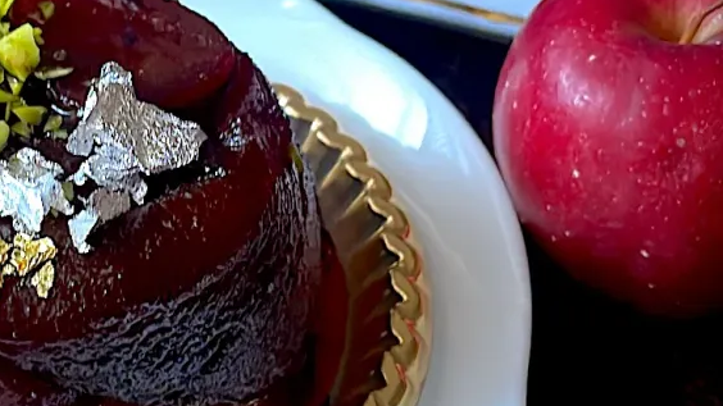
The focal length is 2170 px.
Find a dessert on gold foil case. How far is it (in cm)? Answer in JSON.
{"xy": [71, 304], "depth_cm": 25.3}
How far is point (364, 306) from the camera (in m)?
0.29
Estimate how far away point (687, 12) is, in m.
0.29
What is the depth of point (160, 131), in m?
0.26
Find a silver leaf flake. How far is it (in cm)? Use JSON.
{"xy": [124, 147], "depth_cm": 25.6}
